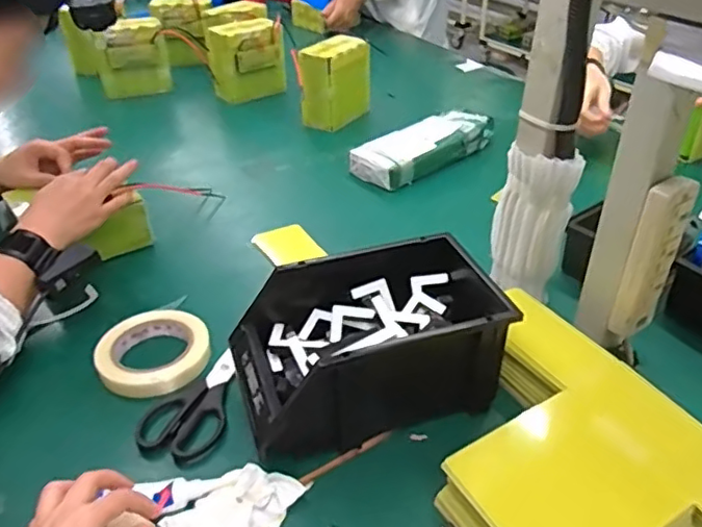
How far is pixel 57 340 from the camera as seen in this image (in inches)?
28.26

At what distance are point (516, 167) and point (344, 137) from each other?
605 mm

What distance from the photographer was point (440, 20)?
198.3cm

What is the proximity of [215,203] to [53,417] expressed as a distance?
46.5cm

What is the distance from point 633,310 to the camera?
60.6cm

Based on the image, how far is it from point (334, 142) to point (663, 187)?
2.426 ft

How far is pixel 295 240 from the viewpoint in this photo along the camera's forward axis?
0.865m

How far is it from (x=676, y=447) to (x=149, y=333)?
54.9cm

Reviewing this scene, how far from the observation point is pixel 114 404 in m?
0.618

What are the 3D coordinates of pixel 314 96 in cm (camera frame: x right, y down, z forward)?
(-6.8, -31.6, 116.1)

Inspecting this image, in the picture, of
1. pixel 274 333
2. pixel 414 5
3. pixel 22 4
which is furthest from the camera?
pixel 414 5

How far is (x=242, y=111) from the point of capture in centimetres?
131.0

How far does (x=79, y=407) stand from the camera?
0.614m

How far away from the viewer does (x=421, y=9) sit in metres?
1.774

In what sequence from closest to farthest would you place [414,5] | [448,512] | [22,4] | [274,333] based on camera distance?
1. [448,512]
2. [274,333]
3. [22,4]
4. [414,5]

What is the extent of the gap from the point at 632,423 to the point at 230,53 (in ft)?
3.496

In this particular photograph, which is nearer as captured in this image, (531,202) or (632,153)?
(632,153)

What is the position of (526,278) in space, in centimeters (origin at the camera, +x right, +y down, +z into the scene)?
(21.0, 1.8, 72.0)

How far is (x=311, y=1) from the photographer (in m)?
1.798

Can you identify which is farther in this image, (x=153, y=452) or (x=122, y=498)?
(x=153, y=452)

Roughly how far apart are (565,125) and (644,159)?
0.094 meters

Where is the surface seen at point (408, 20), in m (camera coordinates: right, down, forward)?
(0.169, -0.714, 1.789)
